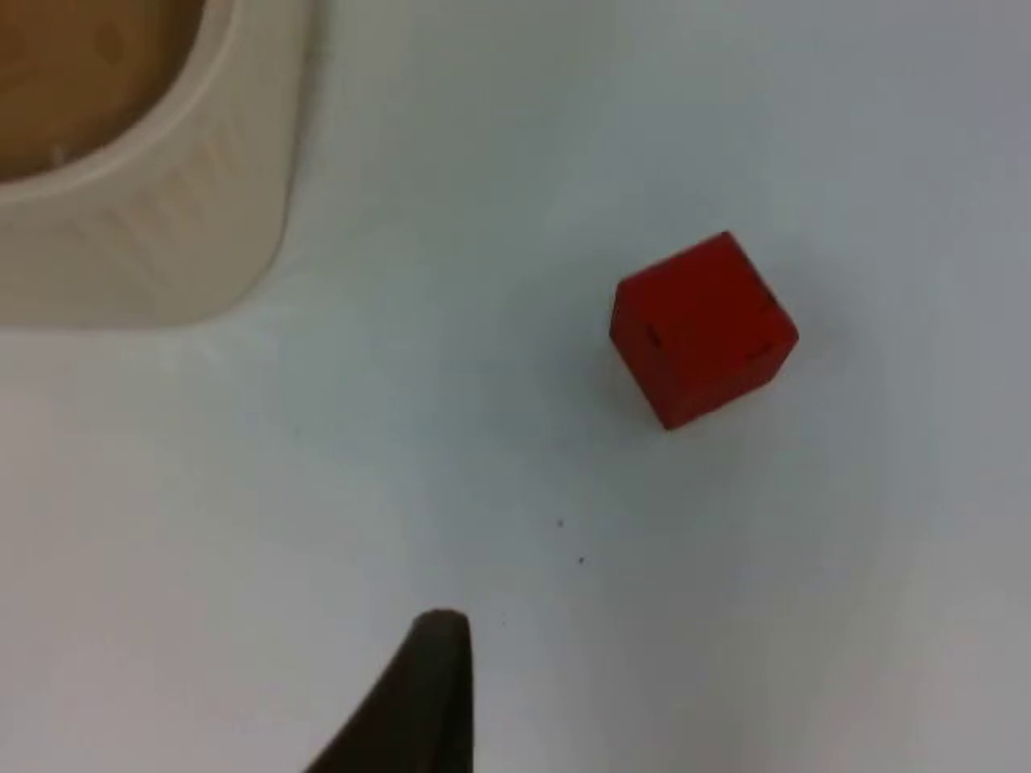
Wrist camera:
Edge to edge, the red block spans 6.6 centimetres.
